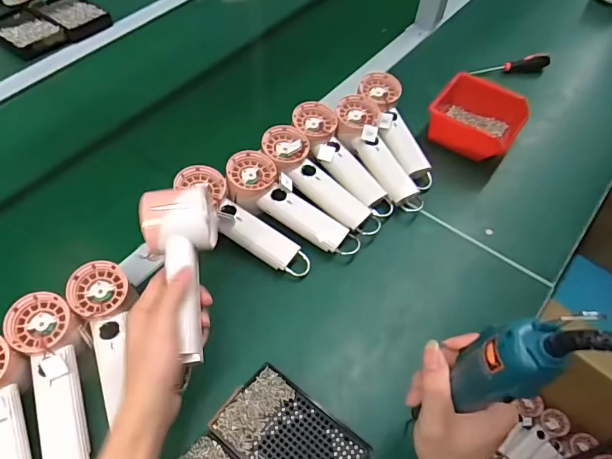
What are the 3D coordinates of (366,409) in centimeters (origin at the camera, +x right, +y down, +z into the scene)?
(6.4, 19.3, 44.3)

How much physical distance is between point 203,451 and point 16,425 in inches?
7.04

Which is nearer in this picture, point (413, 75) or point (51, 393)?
point (51, 393)

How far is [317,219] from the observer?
55.0 centimetres

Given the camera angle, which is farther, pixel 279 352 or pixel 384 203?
pixel 384 203

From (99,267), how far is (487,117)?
600 mm

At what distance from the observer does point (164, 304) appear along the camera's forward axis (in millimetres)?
359

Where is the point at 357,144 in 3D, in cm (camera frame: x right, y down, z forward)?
(7.1, -11.7, 62.7)

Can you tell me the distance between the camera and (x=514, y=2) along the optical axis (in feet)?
5.724

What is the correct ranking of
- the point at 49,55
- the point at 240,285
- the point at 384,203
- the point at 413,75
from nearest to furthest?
1. the point at 240,285
2. the point at 384,203
3. the point at 49,55
4. the point at 413,75

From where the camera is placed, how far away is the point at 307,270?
532 millimetres

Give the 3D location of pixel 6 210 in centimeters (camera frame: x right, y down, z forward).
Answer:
(-43.5, -2.6, 60.6)

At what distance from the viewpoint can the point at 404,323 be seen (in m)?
0.494

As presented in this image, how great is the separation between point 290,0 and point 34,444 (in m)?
1.086

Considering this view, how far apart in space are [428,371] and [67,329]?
35.0cm

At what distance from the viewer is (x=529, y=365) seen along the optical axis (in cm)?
22.4

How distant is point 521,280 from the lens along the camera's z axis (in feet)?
1.803

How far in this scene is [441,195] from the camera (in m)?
0.702

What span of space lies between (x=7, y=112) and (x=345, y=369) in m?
0.677

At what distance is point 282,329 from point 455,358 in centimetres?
23.4

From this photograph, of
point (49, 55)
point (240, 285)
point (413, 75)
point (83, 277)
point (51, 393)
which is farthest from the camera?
point (413, 75)

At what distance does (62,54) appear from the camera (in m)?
0.789

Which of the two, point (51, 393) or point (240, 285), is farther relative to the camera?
point (240, 285)
